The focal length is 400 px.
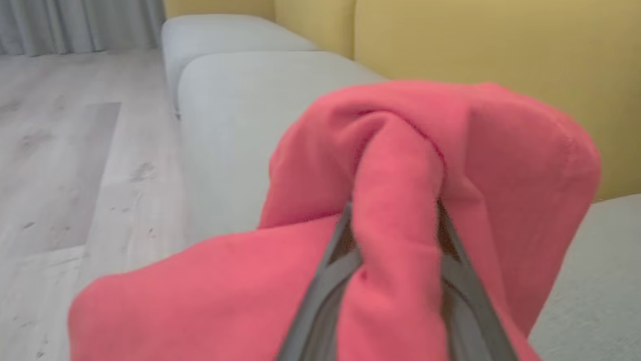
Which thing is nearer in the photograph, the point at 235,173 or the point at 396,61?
the point at 235,173

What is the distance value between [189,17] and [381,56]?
50.96 inches

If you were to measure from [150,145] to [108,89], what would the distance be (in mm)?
848

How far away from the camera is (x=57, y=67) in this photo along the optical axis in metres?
2.64

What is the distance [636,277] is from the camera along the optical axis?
0.34 meters

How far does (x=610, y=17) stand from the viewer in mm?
565

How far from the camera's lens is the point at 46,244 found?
1064 millimetres

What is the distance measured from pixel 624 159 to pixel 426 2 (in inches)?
25.92

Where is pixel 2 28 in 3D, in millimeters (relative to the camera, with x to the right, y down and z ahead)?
(-2024, -978, 2843)

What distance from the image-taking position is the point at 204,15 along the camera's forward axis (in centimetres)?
222.7

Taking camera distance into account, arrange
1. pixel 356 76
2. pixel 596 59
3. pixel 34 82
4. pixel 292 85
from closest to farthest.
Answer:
1. pixel 596 59
2. pixel 292 85
3. pixel 356 76
4. pixel 34 82

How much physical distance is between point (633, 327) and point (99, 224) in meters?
1.17

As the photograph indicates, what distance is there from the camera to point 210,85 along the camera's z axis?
3.428 ft

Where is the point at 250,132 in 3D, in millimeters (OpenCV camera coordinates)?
(-120, -84, 740)

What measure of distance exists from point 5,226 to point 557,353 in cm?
128.8

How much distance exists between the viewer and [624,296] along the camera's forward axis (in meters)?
0.32

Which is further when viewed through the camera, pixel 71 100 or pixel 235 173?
pixel 71 100

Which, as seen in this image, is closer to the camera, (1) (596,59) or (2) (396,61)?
(1) (596,59)

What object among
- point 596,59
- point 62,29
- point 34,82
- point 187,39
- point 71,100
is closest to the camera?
point 596,59

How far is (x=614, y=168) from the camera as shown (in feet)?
1.99

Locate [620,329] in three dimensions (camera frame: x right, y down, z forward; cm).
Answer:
(23.7, 12.0, 28.3)

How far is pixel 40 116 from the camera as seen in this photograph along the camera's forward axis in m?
1.86

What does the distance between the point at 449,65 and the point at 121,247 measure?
2.992 feet
